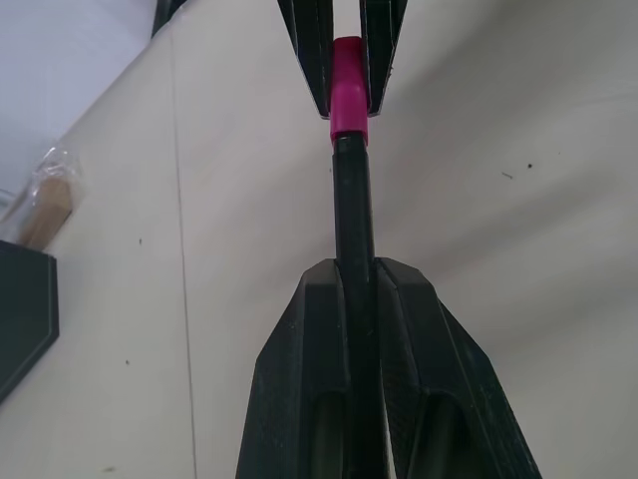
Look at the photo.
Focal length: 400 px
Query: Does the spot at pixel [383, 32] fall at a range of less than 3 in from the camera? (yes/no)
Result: No.
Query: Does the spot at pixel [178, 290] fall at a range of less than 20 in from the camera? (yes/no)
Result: Yes.
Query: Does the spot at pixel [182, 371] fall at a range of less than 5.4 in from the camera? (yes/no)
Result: No.
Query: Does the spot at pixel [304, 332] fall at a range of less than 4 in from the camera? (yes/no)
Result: Yes.
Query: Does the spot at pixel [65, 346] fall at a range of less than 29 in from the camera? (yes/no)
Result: Yes.
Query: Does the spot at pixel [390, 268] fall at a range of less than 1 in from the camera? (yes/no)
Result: No.
